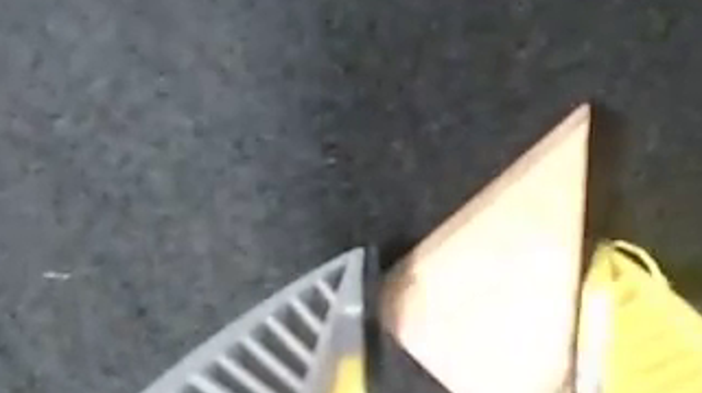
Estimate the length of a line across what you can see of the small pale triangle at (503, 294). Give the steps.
True span ≈ 2.3 cm
Opposite edges: (384, 285), (578, 300)
Apparent span = sqrt((578 - 384)^2 + (300 - 285)^2) = 195 px
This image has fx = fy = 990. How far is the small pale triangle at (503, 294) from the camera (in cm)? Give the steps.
Depth = focal length * true span / apparent span = 990 * 2.3 / 195 = 11.7 cm
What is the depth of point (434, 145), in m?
0.12
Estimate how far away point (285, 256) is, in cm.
12.3
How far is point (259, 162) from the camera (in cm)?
11.9
